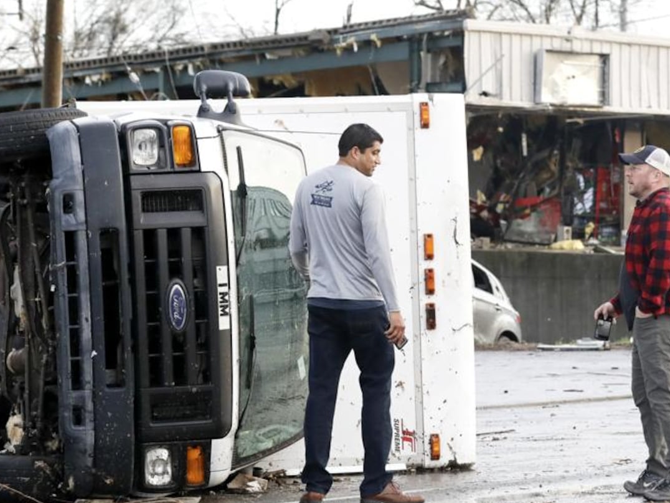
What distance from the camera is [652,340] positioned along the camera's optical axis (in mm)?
8185

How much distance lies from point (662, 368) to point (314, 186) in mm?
2128

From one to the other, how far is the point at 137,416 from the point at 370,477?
1.28 meters

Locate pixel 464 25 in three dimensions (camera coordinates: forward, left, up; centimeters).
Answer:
(2766, -236, 413)

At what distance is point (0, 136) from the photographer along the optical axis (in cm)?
776

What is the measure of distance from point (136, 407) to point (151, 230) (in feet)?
2.87

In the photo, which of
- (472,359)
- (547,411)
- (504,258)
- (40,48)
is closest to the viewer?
(472,359)

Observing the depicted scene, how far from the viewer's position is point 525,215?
3259 centimetres

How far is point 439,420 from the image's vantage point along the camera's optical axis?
29.9 feet

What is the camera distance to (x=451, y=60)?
2841 cm

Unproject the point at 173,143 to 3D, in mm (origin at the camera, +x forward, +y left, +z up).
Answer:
(7510, 804, 536)

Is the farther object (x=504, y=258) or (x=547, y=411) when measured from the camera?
(x=504, y=258)

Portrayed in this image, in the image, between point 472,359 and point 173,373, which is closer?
point 173,373

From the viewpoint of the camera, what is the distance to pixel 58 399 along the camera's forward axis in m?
7.62

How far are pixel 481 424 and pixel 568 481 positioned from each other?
395cm

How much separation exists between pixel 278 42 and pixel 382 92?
2.43 metres

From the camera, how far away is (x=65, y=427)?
741 cm

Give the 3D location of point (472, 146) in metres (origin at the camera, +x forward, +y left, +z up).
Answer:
(31.64, -2.88, 2.19)

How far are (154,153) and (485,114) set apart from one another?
23384mm

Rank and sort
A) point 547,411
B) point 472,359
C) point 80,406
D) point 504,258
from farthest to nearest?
point 504,258
point 547,411
point 472,359
point 80,406

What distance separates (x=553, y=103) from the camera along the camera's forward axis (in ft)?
97.5

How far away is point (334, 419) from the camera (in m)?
8.69
